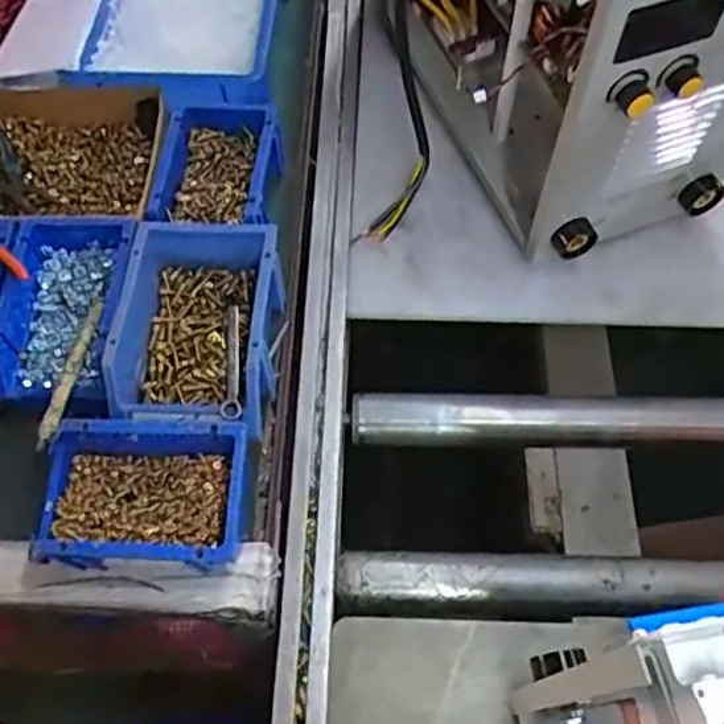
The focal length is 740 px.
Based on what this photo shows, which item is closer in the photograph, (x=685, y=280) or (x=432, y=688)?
(x=432, y=688)

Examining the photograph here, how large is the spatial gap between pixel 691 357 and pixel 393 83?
3.158 ft

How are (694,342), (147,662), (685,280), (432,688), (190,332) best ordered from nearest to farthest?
(432,688) → (190,332) → (685,280) → (147,662) → (694,342)

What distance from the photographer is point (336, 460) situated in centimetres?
64.1

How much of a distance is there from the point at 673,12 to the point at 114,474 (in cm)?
52.3

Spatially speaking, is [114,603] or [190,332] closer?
[114,603]

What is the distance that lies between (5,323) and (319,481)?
11.85 inches

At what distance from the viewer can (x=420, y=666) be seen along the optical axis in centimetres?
56.2

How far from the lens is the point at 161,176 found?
65.6cm

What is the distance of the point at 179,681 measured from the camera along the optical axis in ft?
2.96

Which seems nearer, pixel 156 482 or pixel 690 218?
pixel 156 482

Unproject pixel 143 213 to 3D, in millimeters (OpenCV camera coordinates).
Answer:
(-190, -129, 643)

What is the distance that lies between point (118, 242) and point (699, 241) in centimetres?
55.0

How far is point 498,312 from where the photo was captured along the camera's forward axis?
2.313 feet

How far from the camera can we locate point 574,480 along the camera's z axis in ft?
2.77

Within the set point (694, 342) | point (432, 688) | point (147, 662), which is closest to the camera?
point (432, 688)

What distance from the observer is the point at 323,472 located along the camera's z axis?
2.069ft

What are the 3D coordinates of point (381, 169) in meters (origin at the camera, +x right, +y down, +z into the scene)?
(0.020, -0.204, 0.785)

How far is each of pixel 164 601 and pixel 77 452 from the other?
0.441 ft

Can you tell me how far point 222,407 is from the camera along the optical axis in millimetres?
583

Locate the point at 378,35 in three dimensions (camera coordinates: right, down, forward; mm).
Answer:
(19, -379, 855)

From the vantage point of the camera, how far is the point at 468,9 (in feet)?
2.56

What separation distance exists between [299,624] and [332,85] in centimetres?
56.0
